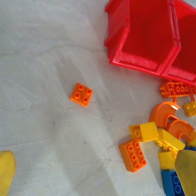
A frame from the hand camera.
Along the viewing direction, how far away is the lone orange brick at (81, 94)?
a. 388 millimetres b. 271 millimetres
b
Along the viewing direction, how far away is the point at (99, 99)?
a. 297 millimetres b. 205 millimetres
a
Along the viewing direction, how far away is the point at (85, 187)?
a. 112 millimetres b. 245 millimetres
b
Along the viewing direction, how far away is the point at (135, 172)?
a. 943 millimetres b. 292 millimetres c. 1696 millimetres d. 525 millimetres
b
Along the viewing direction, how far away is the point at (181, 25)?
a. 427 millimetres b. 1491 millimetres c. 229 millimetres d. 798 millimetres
a
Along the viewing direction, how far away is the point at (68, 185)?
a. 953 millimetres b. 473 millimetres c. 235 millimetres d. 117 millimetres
c
